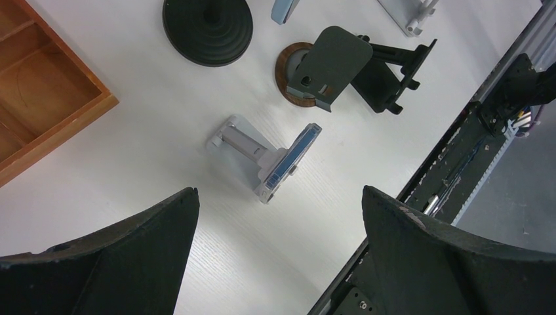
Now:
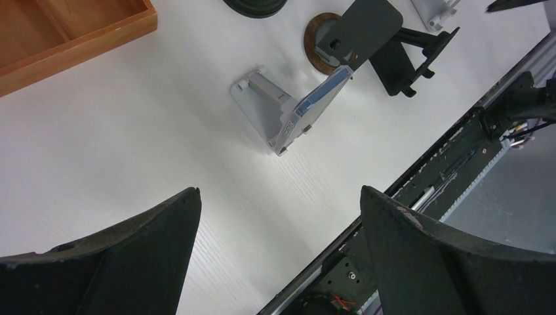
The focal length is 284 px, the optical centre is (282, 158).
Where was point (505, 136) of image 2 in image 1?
[507, 126]
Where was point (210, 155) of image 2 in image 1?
hidden
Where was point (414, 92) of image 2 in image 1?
[400, 109]
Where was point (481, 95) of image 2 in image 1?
[477, 88]
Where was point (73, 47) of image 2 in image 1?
[31, 150]
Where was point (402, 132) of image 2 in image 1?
[395, 147]
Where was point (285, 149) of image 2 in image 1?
[272, 195]
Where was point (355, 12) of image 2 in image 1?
[321, 51]
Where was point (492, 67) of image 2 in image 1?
[483, 58]
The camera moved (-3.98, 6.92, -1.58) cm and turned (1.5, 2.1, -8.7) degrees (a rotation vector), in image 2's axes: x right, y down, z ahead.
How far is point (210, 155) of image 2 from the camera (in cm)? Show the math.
Match in image 1: hidden, so can't triangulate
Estimated depth ≈ 37.0 cm
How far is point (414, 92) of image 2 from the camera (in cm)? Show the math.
Match in image 1: (400, 109)
Lens distortion: small
With the camera's turn undone = (400, 109) rotated by (-1.5, -2.1, 8.7) degrees = (393, 135)
Disparity in y = 135 - 92 = 43 px
Pixels from centre = 135 - 158 = -23 px
Depth = (focal length * move down - pixels from centre * move ahead) / disparity = (284 * 6.92 - (-23) * (-1.58)) / 43 = (1965.28 - 36.34) / 43 = 1928.94 / 43 = 44.9 cm
